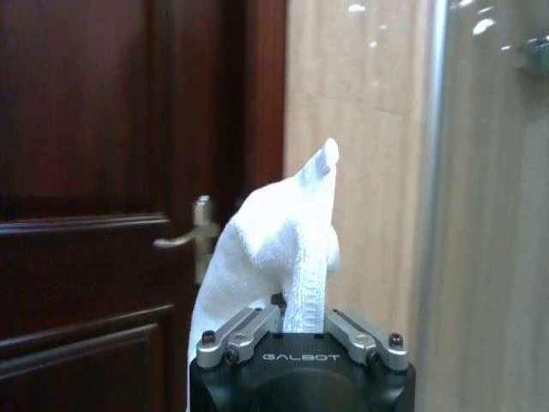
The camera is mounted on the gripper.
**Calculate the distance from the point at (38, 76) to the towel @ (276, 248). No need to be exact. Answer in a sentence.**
They're about 47 centimetres apart.

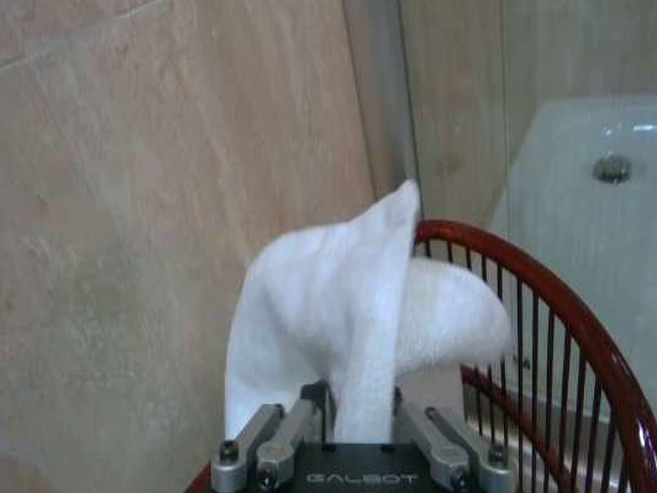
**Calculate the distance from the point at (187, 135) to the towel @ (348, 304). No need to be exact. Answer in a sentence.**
They're about 14 centimetres apart.

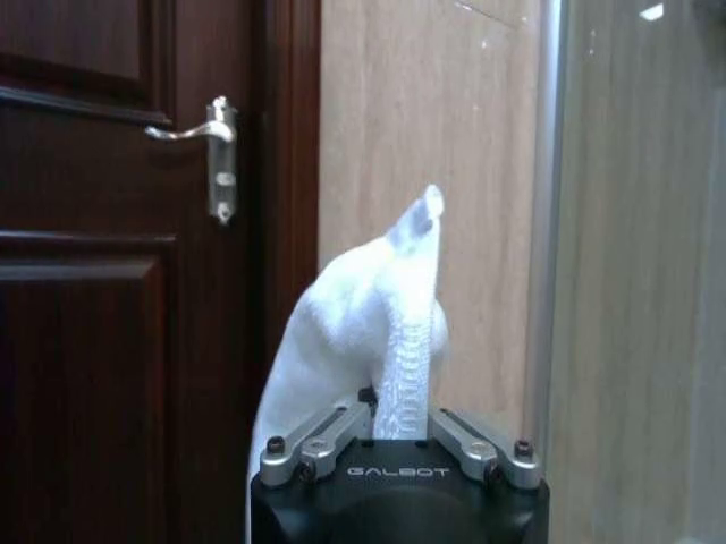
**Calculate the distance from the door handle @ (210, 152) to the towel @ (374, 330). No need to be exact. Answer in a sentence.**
They're about 48 centimetres apart.

